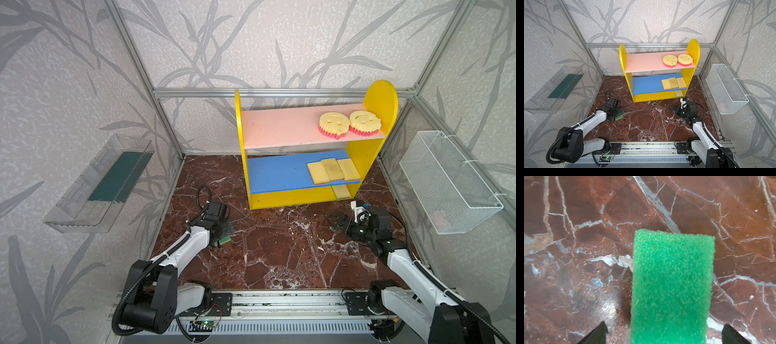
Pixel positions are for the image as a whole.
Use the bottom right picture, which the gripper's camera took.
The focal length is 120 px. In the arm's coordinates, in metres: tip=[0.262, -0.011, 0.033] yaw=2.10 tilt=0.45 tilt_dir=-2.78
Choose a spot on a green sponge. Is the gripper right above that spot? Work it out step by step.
Green sponge: pixel (671, 286)
Where the gripper would land: (661, 327)
Gap right in the image ≈ 0.008 m
Gap up in the image ≈ 0.033 m
Image right, in the arm's axes = (cos(yaw), sin(yaw)) = (cos(2.10), sin(2.10)) = (-0.505, 0.863)
Image up, in the arm's axes = (-sin(yaw), cos(yaw)) = (-0.863, -0.505)
Move = gap right · image right + gap up · image up = 0.008 · (-0.505, 0.863) + 0.033 · (-0.863, -0.505) = (-0.033, -0.010) m
Goal = tip + move = (0.262, -0.011) + (-0.033, -0.010) = (0.229, -0.021) m
Length of the move = √((-0.033)² + (-0.010)²) = 0.034 m
Lined up (within 0.02 m)? 0.034 ≥ 0.02, so no
